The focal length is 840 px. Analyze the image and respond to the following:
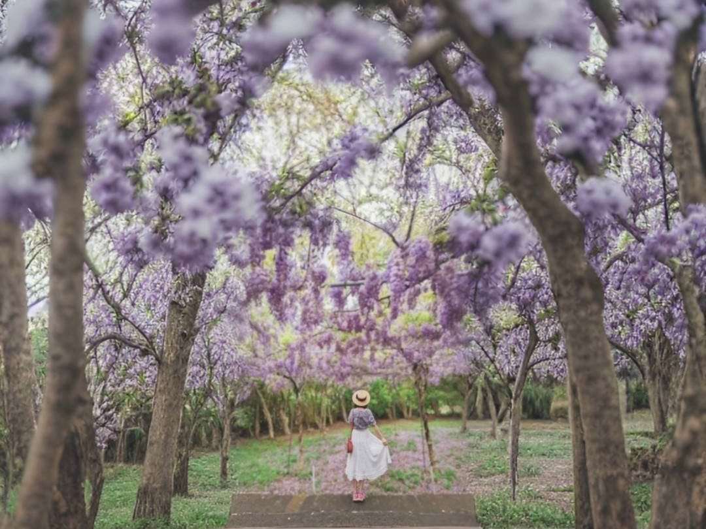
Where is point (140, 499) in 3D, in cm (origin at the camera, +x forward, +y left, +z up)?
(928, 234, -261)

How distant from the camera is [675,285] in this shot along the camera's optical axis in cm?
819

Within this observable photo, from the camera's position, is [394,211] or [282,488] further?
[282,488]

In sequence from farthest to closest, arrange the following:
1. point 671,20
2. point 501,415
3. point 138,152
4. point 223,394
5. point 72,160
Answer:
point 501,415, point 223,394, point 138,152, point 671,20, point 72,160

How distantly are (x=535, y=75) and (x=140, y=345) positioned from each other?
6.03 metres

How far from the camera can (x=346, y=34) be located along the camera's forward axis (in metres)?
3.70

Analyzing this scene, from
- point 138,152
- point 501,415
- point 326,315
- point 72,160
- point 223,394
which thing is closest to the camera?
point 72,160

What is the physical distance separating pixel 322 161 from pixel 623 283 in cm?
487

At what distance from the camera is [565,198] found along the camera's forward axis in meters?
7.03

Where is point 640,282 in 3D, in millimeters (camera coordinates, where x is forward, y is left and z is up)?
(7043, -2410, -151)

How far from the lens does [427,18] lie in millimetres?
4535

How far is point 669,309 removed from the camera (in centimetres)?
1005

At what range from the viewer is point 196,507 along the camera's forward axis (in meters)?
11.3

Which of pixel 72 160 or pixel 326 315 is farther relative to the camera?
pixel 326 315

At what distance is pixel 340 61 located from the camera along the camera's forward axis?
3.69 meters

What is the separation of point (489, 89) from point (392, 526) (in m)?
5.53

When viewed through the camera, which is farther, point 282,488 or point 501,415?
point 501,415

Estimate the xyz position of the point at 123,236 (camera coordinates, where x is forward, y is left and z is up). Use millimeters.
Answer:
(5609, 1531, 190)

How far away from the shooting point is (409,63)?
3.46m

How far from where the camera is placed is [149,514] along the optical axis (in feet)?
30.1

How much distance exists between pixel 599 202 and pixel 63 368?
2907mm

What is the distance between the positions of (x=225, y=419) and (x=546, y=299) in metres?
7.32

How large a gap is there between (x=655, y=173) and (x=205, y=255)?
4733mm
